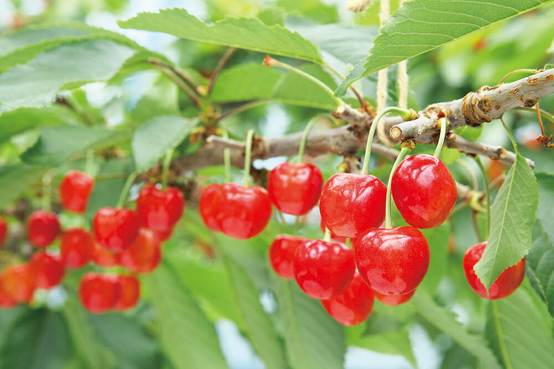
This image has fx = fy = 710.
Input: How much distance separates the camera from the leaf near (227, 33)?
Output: 299 mm
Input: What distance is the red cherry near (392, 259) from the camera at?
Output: 229 mm
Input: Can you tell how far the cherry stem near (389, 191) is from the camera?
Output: 234 mm
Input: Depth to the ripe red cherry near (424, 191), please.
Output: 226 mm
